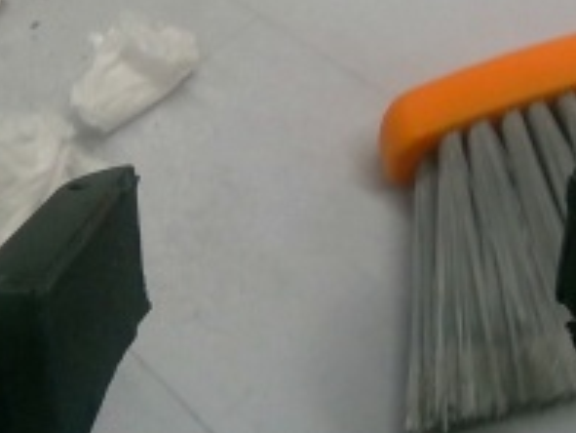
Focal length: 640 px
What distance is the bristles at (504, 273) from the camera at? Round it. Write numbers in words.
Thirteen centimetres.

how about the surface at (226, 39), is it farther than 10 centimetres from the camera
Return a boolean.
True

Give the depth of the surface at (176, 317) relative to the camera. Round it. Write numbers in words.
Fourteen centimetres.

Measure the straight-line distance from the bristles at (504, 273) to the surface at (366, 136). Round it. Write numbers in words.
Five centimetres.

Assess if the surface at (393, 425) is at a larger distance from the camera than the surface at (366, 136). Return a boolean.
False

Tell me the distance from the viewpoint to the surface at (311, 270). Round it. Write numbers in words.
Fifteen centimetres.

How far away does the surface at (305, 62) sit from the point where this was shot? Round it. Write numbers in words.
Eighteen centimetres.

